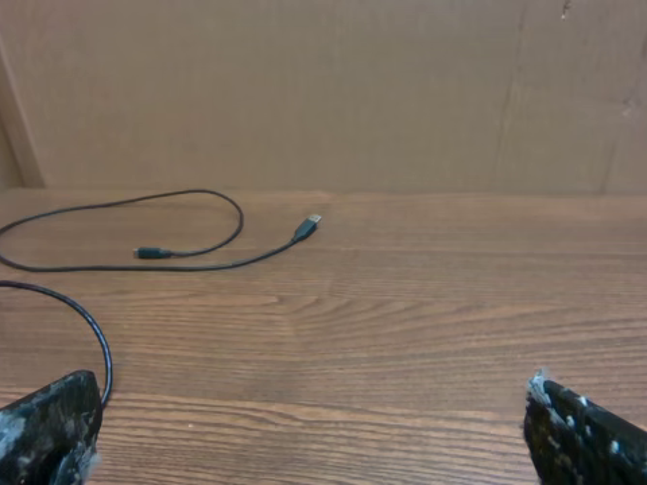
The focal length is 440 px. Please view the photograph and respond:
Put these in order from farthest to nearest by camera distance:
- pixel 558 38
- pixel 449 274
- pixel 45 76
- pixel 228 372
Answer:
pixel 45 76 > pixel 558 38 > pixel 449 274 > pixel 228 372

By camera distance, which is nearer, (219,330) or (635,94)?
(219,330)

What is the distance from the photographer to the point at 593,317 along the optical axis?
372mm

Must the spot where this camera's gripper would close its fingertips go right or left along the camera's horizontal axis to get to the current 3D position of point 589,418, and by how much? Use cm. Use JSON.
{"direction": "right", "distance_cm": 4.7}

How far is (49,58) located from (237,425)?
22.28 inches

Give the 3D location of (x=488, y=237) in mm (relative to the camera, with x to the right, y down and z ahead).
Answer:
(186, -5, 496)

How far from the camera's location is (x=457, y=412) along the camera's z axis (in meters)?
0.292

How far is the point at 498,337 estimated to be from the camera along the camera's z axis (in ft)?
1.162

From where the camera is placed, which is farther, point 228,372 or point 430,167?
point 430,167

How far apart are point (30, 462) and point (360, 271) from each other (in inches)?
15.04

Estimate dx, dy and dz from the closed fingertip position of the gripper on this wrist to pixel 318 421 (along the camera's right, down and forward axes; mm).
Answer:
(-1, 85, 194)

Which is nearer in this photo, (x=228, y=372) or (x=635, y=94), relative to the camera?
(x=228, y=372)

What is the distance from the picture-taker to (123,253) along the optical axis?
19.32 inches

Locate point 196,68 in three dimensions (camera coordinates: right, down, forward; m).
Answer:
(-0.166, -0.228, 0.569)

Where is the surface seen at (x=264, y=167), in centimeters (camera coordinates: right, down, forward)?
(-8.4, -10.6, 62.4)

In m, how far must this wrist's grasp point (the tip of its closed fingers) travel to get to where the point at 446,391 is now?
0.241

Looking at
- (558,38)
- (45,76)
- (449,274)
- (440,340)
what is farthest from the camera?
(45,76)

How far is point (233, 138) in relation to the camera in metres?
0.608

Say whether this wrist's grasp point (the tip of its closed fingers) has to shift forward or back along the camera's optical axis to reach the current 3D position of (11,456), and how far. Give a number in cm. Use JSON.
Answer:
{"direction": "back", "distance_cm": 2.7}

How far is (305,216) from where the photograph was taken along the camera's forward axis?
558 mm

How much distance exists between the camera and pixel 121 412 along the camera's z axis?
30.0cm

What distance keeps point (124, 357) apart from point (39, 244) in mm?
263

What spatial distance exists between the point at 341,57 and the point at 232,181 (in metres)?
0.231

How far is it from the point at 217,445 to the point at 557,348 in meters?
0.263

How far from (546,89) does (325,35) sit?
28.0cm

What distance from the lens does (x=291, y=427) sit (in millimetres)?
286

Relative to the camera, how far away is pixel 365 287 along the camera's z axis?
419mm
